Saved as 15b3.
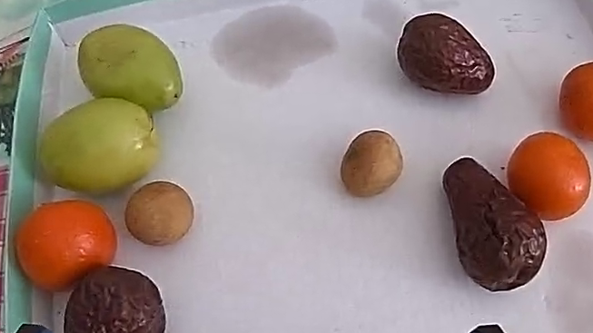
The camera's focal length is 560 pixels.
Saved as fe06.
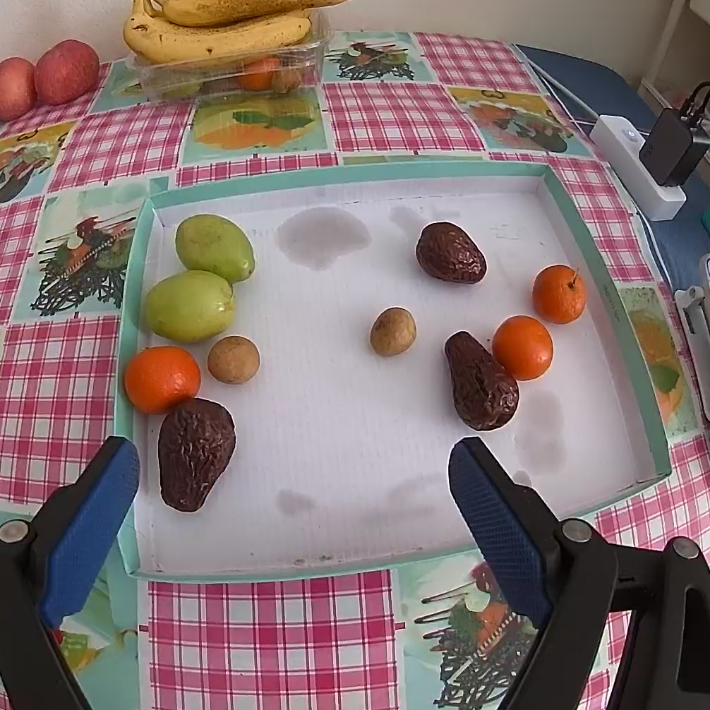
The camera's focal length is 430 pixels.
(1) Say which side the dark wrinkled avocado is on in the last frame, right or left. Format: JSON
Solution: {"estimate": "left"}
